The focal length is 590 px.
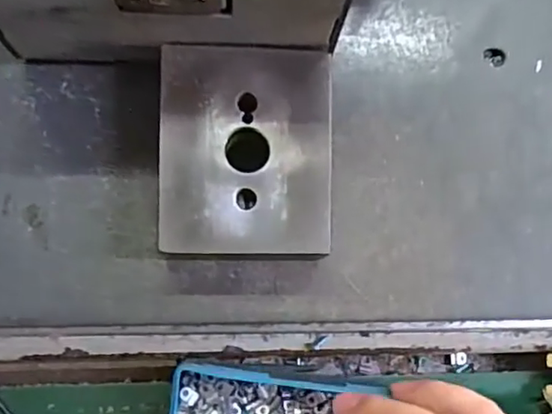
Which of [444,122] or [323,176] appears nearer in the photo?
[323,176]

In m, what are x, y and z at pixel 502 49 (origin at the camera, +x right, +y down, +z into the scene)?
(0.105, -0.071, 0.277)

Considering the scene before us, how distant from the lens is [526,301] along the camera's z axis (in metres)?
0.258

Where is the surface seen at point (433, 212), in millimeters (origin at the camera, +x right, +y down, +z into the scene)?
(71, 3, 261)

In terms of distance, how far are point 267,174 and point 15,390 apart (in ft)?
0.493

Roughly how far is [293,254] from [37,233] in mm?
106

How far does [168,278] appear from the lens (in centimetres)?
24.9

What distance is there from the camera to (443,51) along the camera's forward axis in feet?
0.899

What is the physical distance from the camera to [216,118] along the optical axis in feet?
0.775

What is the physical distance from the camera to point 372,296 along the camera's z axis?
25.2cm

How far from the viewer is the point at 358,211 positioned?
0.850 feet

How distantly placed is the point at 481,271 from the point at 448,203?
1.35 inches

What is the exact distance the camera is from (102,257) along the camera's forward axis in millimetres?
248

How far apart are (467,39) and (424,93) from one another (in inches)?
1.32

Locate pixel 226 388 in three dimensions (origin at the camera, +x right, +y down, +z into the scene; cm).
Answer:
(-2.2, 8.3, 26.1)

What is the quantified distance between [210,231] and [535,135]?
0.157 meters

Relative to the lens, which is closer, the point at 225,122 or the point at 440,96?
the point at 225,122

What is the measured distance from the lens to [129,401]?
0.887 feet

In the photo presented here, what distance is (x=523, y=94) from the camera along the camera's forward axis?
0.900 ft

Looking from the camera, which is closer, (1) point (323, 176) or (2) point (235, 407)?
(1) point (323, 176)

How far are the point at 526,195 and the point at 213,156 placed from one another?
144mm
